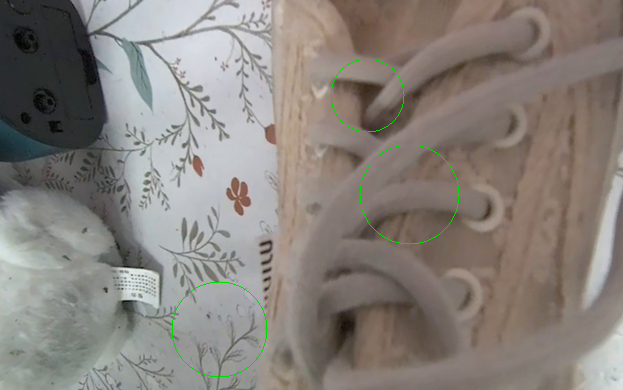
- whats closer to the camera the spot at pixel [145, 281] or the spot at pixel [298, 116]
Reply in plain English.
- Between the spot at pixel [145, 281] and the spot at pixel [298, 116], the one that comes first in depth is the spot at pixel [298, 116].
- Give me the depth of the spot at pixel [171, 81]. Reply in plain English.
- The spot at pixel [171, 81] appears at a camera distance of 252 millimeters.
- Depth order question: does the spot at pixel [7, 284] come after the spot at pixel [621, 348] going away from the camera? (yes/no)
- yes
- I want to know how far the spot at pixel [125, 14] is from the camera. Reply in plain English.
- The camera's distance to the spot at pixel [125, 14] comes out to 264 millimeters.
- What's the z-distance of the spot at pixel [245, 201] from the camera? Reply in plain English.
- The spot at pixel [245, 201] sits 234 millimeters from the camera.
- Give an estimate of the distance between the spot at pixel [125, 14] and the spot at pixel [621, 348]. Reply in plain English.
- As the crow flies, the spot at pixel [125, 14] to the spot at pixel [621, 348] is 277 millimeters.
